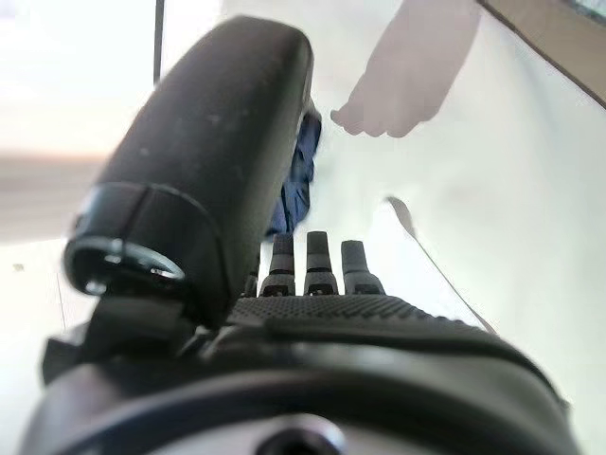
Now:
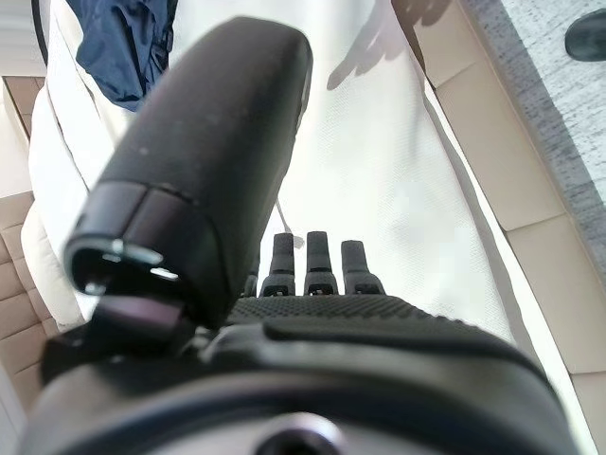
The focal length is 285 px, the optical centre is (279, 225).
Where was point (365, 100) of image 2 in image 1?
[592, 176]
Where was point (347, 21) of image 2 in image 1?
[526, 95]
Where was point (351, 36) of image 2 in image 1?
[539, 109]
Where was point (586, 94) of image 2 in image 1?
out of view
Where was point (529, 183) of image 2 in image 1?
out of view
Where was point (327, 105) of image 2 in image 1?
[538, 191]
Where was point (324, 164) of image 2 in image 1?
[563, 270]
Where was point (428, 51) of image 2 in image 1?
out of view
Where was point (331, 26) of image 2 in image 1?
[509, 104]
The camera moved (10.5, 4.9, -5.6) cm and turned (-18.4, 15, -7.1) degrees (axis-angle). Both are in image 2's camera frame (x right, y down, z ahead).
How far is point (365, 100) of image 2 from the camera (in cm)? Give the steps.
In image 1: (592, 176)
Lens distortion: small
Without the rotation = (592, 176) rotated by (18.4, -15, 7.1) degrees = (486, 126)
Parallax in x = 486 - 365 = 121 px
Pixels from centre = 486 - 279 = 207 px
Depth = (focal length · move right - pixels from centre · move ahead) / parallax = (285 · 10.5 - 207 · (-5.6)) / 121 = (2992.5 - (-1159.2)) / 121 = 4151.7 / 121 = 34.3 cm
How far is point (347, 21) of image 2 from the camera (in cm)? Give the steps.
In image 1: (526, 95)
Lens distortion: small
Without the rotation = (526, 95) rotated by (18.4, -15, 7.1) degrees = (467, 32)
Parallax in x = 467 - 347 = 120 px
Pixels from centre = 467 - 279 = 188 px
Depth = (focal length · move right - pixels from centre · move ahead) / parallax = (285 · 10.5 - 188 · (-5.6)) / 120 = (2992.5 - (-1052.8)) / 120 = 4045.3 / 120 = 33.7 cm
